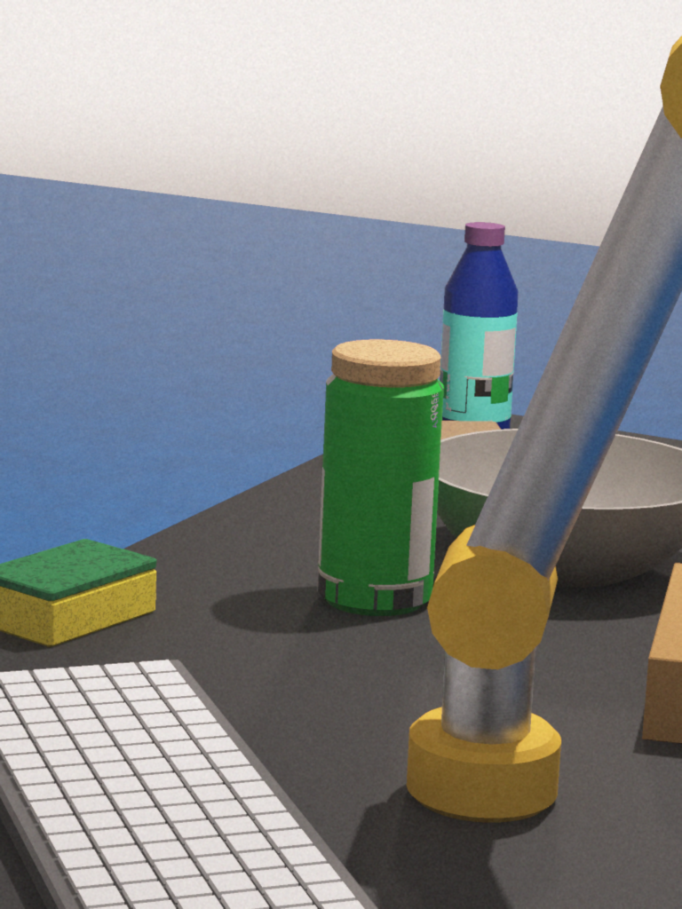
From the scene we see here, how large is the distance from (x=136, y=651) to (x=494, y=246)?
0.581 meters

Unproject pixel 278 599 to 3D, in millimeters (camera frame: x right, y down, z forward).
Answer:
(-37, 87, 1468)

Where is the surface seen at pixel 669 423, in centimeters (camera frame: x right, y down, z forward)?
(61.3, -5.7, 459.0)

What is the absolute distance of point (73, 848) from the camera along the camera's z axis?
42.11 inches

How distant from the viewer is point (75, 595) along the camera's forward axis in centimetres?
137.7

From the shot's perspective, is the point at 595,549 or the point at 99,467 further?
the point at 99,467

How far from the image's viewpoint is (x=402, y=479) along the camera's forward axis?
1.421m

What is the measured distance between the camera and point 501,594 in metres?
1.132

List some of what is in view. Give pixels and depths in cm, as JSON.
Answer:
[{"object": "jar", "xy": [380, 477], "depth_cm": 141.8}, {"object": "keyboard", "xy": [151, 798], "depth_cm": 113.4}]

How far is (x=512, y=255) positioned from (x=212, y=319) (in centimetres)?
119.0

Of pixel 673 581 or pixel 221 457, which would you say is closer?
pixel 673 581

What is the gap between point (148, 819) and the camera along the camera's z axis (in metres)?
1.103

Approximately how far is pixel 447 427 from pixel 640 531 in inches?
14.03

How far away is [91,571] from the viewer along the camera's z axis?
139.8 centimetres

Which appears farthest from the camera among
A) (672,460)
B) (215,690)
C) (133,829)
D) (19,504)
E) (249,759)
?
(19,504)

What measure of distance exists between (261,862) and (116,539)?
2685 millimetres

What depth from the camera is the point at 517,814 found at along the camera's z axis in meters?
1.157

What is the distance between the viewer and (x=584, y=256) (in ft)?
20.607
